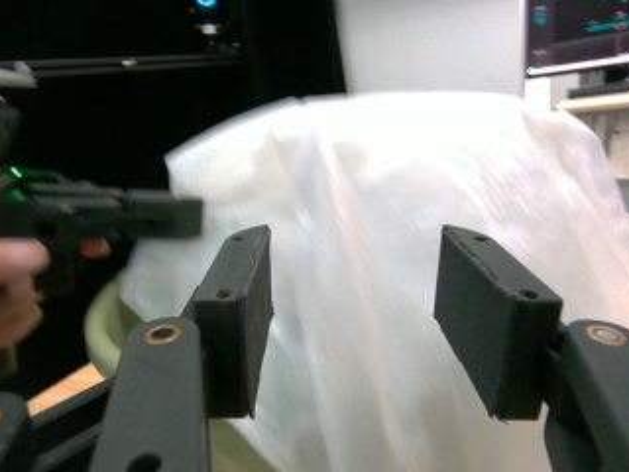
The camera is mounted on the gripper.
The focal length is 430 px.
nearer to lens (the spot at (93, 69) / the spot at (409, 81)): the spot at (93, 69)
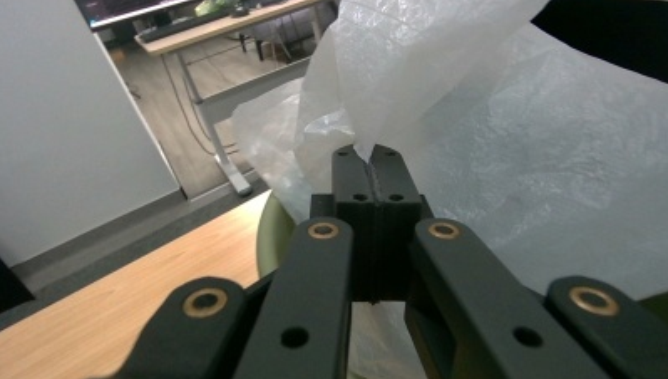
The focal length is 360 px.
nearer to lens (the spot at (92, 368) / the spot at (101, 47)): the spot at (92, 368)
